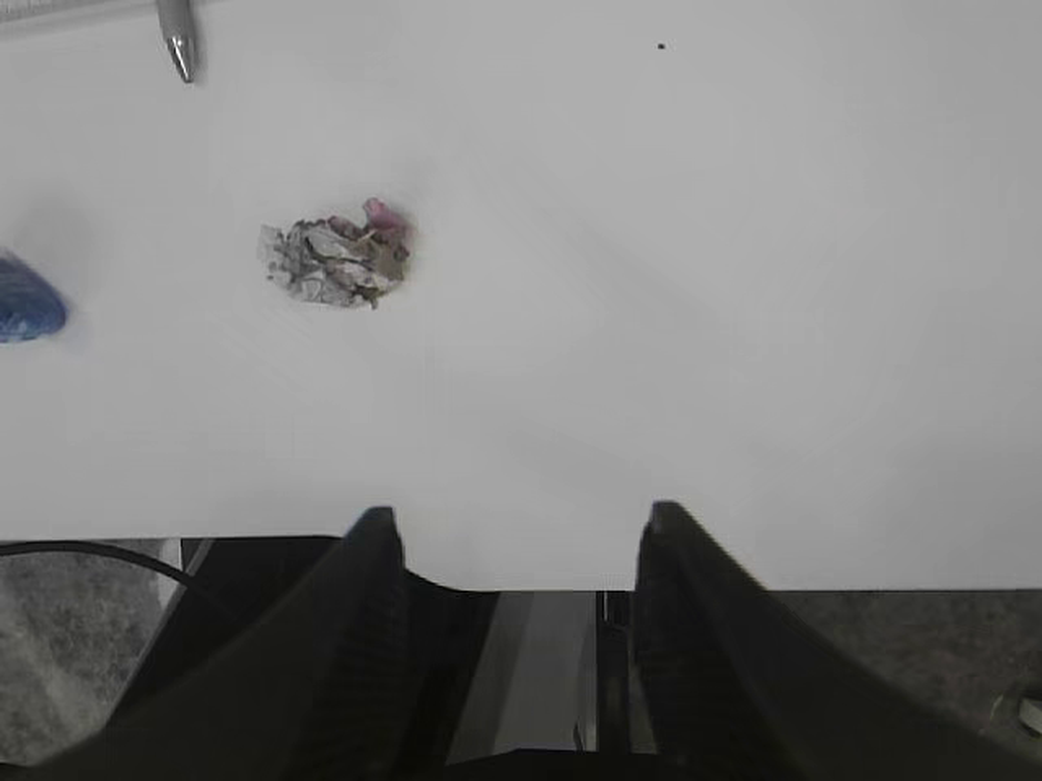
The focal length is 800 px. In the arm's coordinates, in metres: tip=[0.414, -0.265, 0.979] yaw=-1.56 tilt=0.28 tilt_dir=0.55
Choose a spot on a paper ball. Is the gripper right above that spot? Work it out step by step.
Paper ball: pixel (336, 259)
Spot straight below the gripper: (580, 334)
Error right in the image ≈ -0.091 m
Error up in the image ≈ 0.029 m
Image right, in the arm's axes = (cos(yaw), sin(yaw)) = (cos(-1.56), sin(-1.56)) = (0.011, -1.000)
Image up, in the arm's axes = (-sin(yaw), cos(yaw)) = (1.000, 0.011)
Move = error right × image right + error up × image up = -0.091 × (0.011, -1.000) + 0.029 × (1.000, 0.011) = (0.028, 0.091) m
New position = tip + move = (0.414, -0.265) + (0.028, 0.091) = (0.442, -0.174) m
Distance to move = √(0.028² + 0.091²) = 0.095 m
Lined up (within 0.02 m)? 0.095 ≥ 0.02, so no
